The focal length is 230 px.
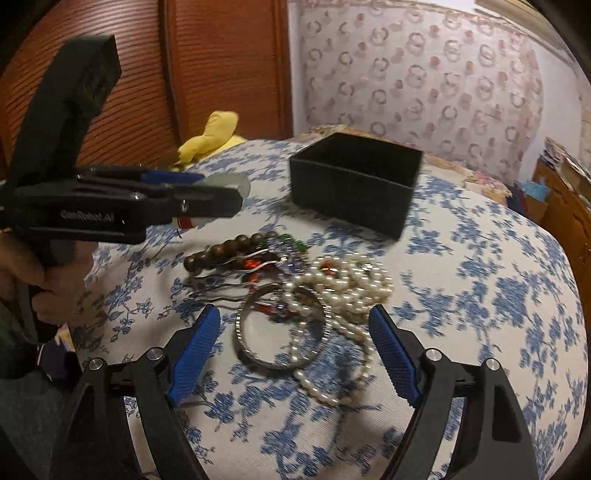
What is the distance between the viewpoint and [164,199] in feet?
0.29

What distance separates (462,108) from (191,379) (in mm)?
2233

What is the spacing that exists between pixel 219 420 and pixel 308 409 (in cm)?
5.4

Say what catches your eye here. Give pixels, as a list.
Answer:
- pearl strand (347,284)
- silver bangle (243,343)

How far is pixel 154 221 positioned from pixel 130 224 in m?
0.01

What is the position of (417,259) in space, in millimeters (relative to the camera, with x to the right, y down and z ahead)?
(113, 10, 187)

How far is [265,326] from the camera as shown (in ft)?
0.50

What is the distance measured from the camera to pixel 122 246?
23.0 centimetres

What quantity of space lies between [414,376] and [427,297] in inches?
4.46

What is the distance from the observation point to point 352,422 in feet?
0.33

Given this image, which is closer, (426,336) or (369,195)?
(426,336)

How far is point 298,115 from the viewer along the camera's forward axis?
209.6cm

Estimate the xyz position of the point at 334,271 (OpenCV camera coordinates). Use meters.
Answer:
(0.031, 0.017, 0.171)

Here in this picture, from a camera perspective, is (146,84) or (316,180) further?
(146,84)

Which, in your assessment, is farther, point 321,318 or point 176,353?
point 321,318

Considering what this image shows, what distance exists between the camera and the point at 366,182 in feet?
0.62

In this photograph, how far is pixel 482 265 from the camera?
172 mm

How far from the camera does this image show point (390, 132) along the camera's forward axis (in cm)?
177.4
